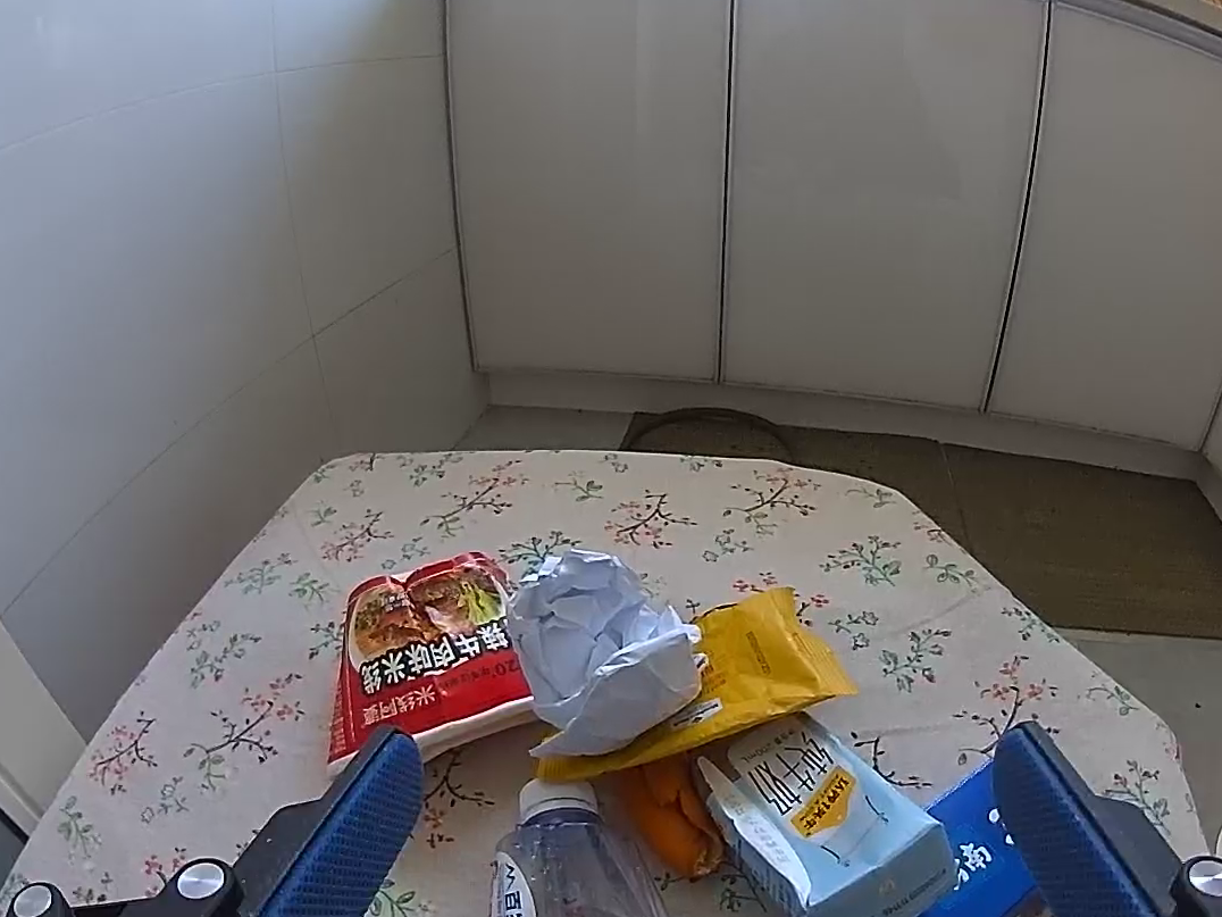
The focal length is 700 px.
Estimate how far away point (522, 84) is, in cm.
76.9
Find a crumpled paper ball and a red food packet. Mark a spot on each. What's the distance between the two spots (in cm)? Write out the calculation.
Crumpled paper ball: pixel (601, 650), depth ≈ 26.7 cm
Red food packet: pixel (430, 656), depth ≈ 28.6 cm
Offset in the image plane ≈ 8.1 cm
Depth offset = 28.6 - 26.7 = 1.9 cm
Total distance = √(offset in the image plane² + depth offset²) = √(8.1² + 1.9²) = 8.3 cm
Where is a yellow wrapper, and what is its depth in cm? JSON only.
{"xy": [771, 678], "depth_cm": 28.0}
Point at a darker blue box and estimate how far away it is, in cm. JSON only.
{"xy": [987, 877], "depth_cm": 22.2}
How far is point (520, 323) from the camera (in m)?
1.001
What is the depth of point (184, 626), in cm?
35.5
